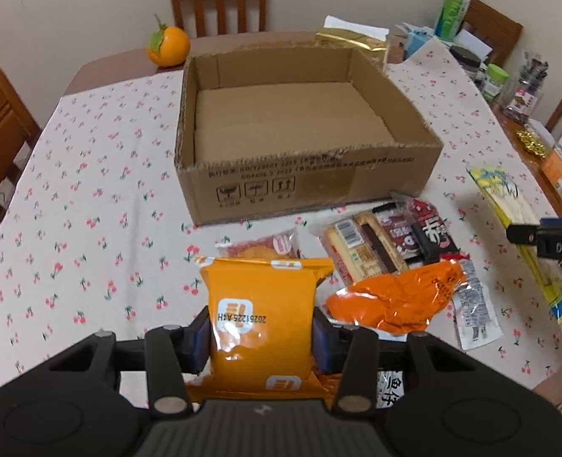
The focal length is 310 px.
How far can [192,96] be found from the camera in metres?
0.36

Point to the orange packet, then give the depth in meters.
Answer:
(261, 314), 0.124 meters

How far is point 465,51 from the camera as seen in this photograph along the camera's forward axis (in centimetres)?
47.7

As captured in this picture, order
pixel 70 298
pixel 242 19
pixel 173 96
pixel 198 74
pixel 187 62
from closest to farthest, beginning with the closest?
pixel 70 298 → pixel 187 62 → pixel 198 74 → pixel 173 96 → pixel 242 19

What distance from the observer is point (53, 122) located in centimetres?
40.2

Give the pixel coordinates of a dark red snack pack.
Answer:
[426, 230]

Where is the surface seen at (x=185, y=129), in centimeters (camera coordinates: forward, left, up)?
(28.3, 9.2, 9.7)

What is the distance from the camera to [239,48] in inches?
21.66

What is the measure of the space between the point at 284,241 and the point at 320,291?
53 mm

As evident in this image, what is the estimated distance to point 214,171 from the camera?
0.24 meters

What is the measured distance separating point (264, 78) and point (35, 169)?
362mm

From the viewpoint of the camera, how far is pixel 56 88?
1.08 m

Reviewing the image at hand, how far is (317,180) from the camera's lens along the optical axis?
0.27 metres

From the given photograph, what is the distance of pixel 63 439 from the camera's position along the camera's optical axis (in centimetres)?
3.8

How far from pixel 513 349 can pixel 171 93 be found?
55.8 cm

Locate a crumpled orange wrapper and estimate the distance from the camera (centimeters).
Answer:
(392,300), 23.0 centimeters

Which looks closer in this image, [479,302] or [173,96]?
[479,302]

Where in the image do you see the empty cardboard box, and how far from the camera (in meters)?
(300,191), 0.282 meters

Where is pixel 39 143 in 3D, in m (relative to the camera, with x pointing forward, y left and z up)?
(0.371, 0.377, 0.140)

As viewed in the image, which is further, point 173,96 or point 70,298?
point 173,96

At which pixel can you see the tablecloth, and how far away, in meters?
(77, 208), 0.301 meters

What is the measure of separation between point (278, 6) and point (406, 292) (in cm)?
129.7
